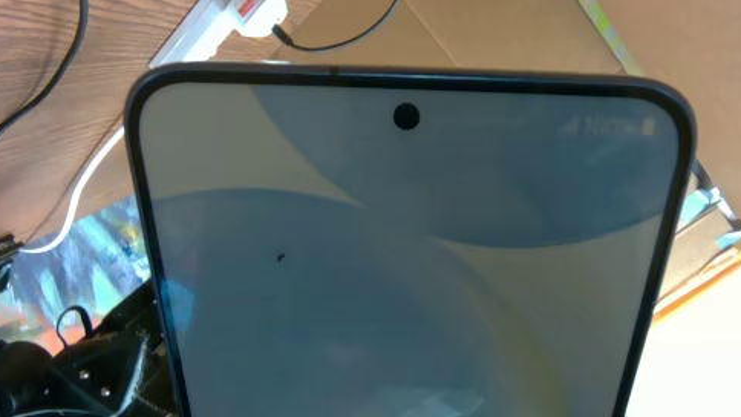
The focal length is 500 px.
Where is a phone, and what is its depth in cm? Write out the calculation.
Pixel: (408, 295)
Endpoints: (156, 301), (656, 301)
Apparent span = 656 − 156 = 500 px
Physical span ≈ 7.5 cm
Distance from the camera = focal length × physical span ÷ apparent span = 500 × 7.5 ÷ 500 = 7.5 cm
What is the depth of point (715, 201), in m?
0.958
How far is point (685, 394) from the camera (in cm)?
112.2
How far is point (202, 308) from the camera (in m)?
0.075
